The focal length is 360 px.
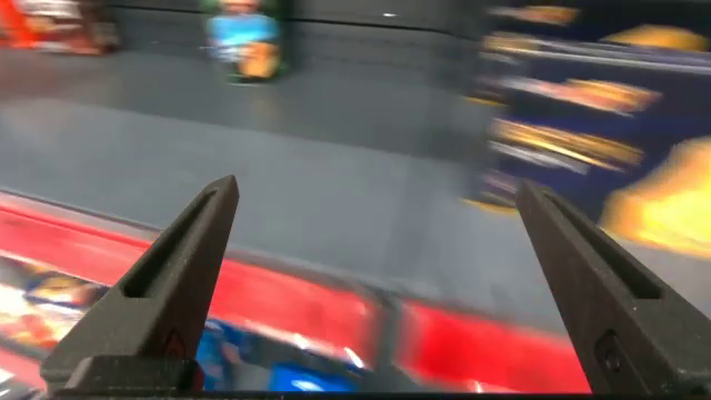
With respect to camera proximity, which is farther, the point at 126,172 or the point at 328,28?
the point at 328,28

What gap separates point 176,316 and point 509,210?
24.8 centimetres

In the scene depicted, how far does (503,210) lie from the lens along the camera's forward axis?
0.272 meters

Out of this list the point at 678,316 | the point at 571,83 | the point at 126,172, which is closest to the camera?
the point at 678,316

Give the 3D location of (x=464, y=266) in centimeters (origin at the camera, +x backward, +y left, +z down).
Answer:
(-22.8, -7.0, 4.2)

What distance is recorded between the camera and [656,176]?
225mm

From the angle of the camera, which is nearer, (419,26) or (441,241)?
(441,241)

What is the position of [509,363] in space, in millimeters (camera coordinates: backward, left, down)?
(-206, -90, 95)

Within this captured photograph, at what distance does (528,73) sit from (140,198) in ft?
0.945

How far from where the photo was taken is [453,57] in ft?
1.466

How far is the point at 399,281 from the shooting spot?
0.222 metres

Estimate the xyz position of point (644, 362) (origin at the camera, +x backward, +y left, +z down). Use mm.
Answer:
(-69, -56, 31)

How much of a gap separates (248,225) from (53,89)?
379 millimetres

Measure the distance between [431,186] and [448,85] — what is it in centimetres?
22.2

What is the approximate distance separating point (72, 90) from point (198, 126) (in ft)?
0.666

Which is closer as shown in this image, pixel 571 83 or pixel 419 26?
pixel 571 83

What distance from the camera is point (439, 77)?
1.523 feet

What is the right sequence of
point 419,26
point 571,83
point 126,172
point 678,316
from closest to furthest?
point 678,316, point 571,83, point 126,172, point 419,26

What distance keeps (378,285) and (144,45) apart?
53.4 centimetres

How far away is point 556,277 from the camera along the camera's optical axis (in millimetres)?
101

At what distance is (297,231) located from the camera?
0.251 meters

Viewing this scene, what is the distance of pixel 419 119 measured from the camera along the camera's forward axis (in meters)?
0.388

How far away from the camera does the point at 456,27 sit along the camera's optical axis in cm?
42.6
